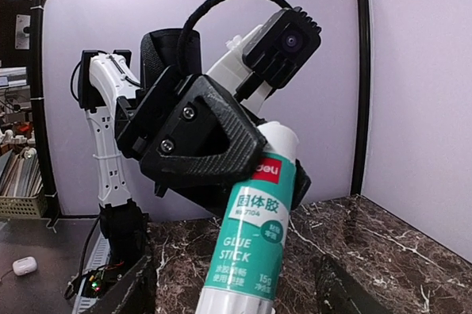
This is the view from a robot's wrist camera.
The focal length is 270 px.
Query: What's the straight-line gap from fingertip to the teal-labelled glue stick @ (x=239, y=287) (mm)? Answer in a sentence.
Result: Right now, the teal-labelled glue stick @ (x=239, y=287) is 22mm from the gripper tips.
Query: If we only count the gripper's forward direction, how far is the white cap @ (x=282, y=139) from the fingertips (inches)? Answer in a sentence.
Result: Only counting the approach direction, the white cap @ (x=282, y=139) is forward of the fingertip plane by 1.3in.
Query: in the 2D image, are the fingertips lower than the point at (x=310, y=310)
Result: No.
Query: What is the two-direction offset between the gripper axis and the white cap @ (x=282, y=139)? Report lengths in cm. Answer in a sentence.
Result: Aligning the claw with the white cap @ (x=282, y=139) in the tool frame takes 1.8cm to the right and 3.8cm up.
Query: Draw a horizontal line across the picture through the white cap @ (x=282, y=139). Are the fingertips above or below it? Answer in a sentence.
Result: The fingertips appear below the white cap @ (x=282, y=139) in the picture.
